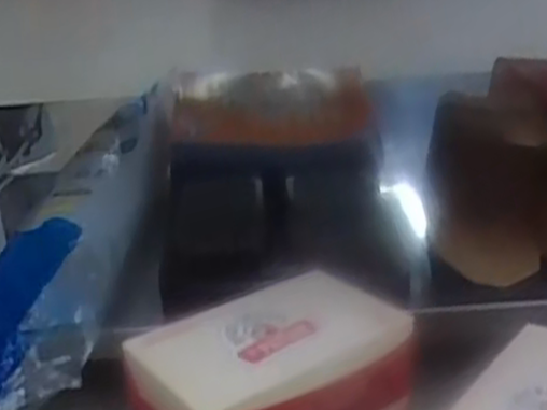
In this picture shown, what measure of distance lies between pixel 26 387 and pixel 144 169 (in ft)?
0.97

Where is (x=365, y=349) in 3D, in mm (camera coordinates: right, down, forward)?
(62, 97, 579)

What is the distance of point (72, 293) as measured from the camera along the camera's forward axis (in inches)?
25.93

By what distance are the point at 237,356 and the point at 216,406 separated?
0.169 ft

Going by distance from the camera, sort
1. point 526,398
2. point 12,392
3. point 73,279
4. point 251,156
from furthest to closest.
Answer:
point 251,156 > point 73,279 > point 12,392 > point 526,398

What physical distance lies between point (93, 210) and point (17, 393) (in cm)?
19.8

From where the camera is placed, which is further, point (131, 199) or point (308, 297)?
point (131, 199)

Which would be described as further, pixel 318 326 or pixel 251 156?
pixel 251 156

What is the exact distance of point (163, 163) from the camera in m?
0.84

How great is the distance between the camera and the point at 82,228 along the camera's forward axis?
0.70 m

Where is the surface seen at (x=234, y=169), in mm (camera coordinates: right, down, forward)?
(-39, -35, 836)

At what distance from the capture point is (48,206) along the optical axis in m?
0.73

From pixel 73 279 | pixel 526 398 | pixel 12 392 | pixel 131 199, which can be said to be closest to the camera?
pixel 526 398

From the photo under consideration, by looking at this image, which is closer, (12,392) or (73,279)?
(12,392)

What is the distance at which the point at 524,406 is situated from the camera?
512 mm

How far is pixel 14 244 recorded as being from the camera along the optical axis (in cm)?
67.8

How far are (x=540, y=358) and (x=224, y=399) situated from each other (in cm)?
20.2

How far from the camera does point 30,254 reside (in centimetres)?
66.9

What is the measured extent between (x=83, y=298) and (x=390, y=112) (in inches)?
25.89

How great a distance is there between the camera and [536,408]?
20.11 inches

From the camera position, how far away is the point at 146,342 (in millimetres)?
573

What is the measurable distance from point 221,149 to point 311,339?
13.18 inches

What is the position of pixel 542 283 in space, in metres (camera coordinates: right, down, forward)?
(0.230, 0.068, 0.750)
